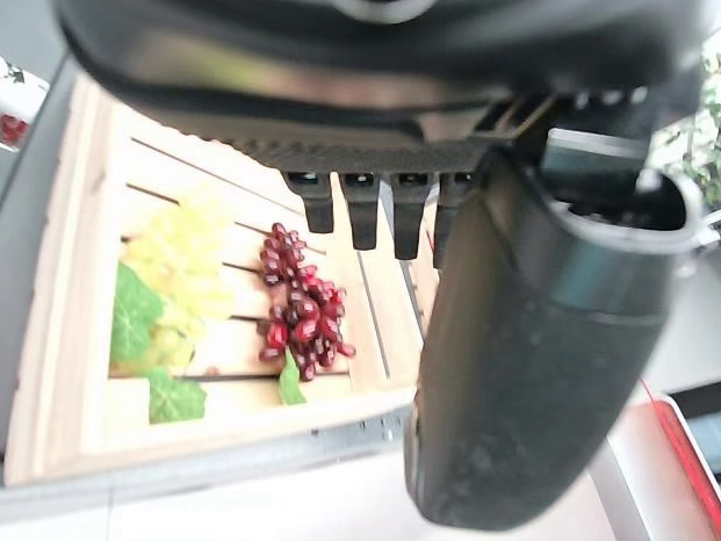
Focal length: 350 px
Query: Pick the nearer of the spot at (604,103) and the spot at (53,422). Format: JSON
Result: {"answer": "spot at (604,103)"}
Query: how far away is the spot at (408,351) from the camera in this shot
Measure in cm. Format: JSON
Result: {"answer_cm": 44.2}
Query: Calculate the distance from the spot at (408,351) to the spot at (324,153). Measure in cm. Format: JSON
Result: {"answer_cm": 39.2}
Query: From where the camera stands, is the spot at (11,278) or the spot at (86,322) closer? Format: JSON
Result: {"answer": "spot at (86,322)"}
